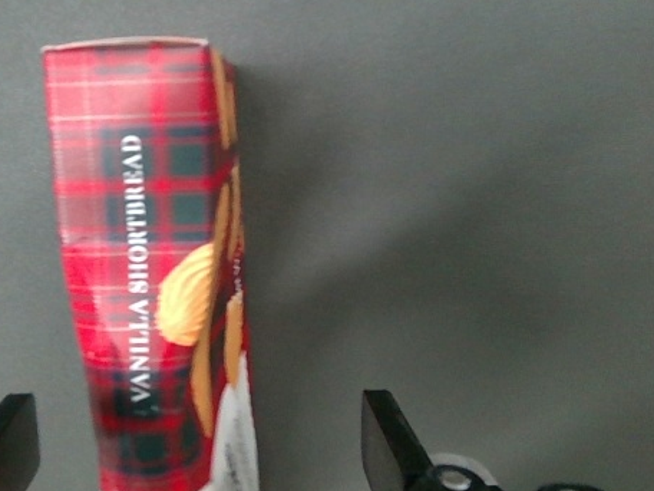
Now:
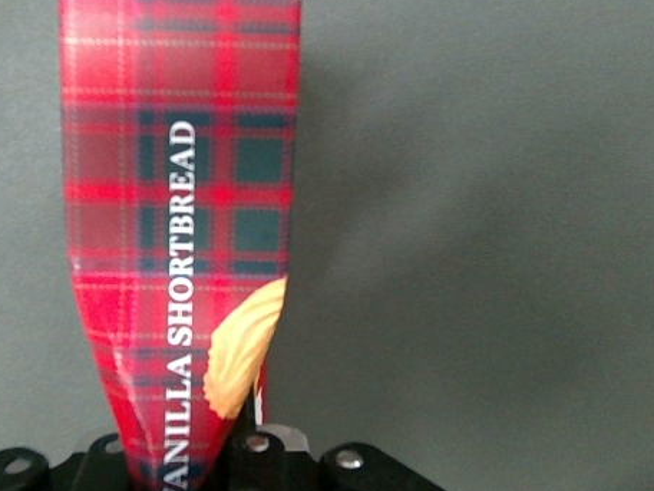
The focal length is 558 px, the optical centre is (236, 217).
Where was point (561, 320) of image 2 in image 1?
[478, 306]
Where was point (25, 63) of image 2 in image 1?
[30, 92]
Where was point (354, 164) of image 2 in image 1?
[305, 176]
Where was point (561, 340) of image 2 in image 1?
[478, 323]
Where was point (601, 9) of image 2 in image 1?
[506, 50]
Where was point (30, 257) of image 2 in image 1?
[35, 253]
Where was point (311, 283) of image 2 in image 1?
[270, 275]
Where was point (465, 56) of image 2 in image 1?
[395, 88]
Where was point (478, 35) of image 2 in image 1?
[406, 70]
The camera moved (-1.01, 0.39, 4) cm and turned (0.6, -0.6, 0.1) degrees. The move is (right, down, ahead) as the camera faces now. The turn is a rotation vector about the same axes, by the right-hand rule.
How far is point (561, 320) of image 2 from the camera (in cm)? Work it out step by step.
Same point in image 1: (478, 306)
Lens distortion: small
With the camera's turn undone = (478, 306) rotated by (-0.6, 0.6, -0.1) degrees = (486, 312)
Parallax in x = 486 - 561 = -75 px
Pixels from centre = 486 - 236 = 250 px
Depth = (focal length · move right - pixels from centre · move ahead) / parallax = (558 · (-1.01) - 250 · 4) / (-75) = (-563.58 - 1000) / (-75) = -1563.58 / (-75) = 20.8 cm
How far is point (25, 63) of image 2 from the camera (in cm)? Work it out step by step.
Same point in image 1: (30, 92)
Lens distortion: small
With the camera's turn undone = (30, 92) rotated by (-0.6, 0.6, -0.1) degrees = (37, 99)
Parallax in y = 99 - 63 = 36 px
Pixels from centre = 99 - 217 = -118 px
Depth = (focal length · move down - pixels from centre · move ahead) / parallax = (558 · 0.39 - (-118) · 4) / 36 = (217.62 - (-472)) / 36 = 689.62 / 36 = 19.2 cm
